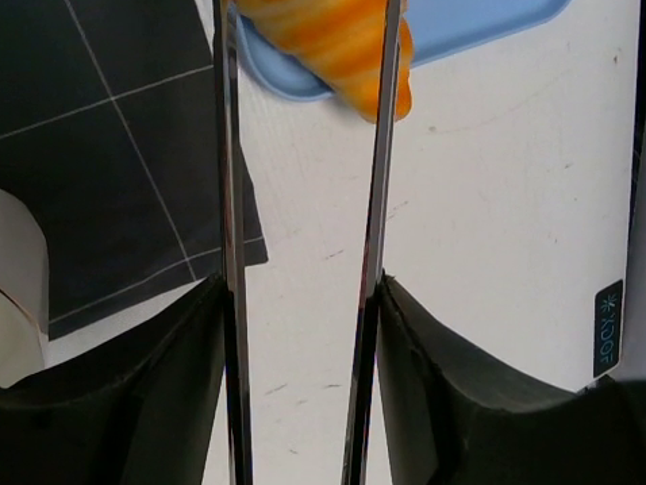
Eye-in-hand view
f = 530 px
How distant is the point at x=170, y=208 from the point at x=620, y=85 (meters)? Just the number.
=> 0.332
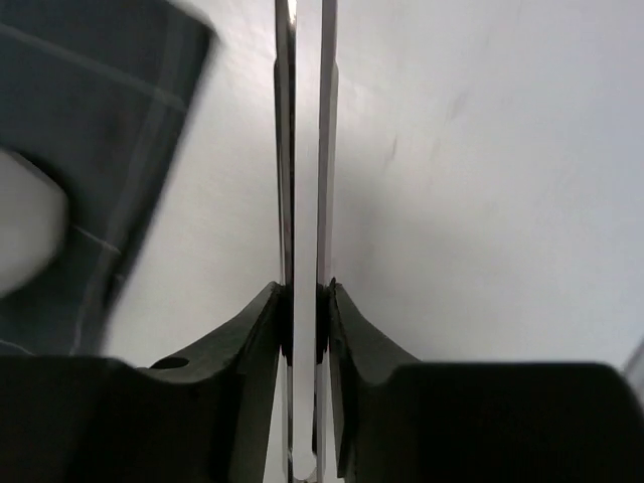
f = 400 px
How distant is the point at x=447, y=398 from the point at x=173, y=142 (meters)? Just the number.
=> 0.223
